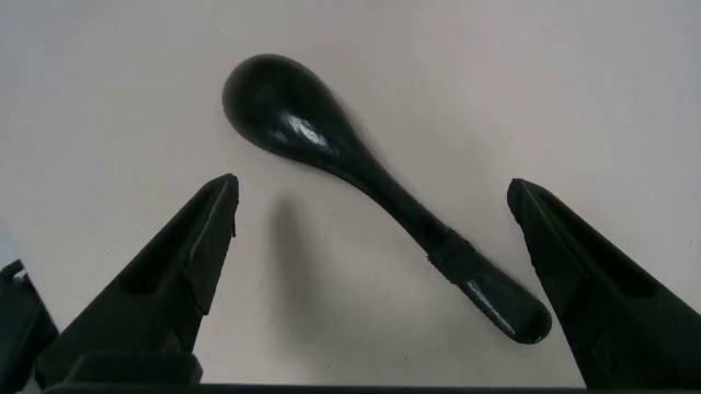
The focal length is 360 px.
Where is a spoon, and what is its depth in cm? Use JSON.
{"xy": [363, 181], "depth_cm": 14.1}
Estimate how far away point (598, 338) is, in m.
0.08
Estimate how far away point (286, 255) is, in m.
0.15
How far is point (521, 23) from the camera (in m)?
0.17
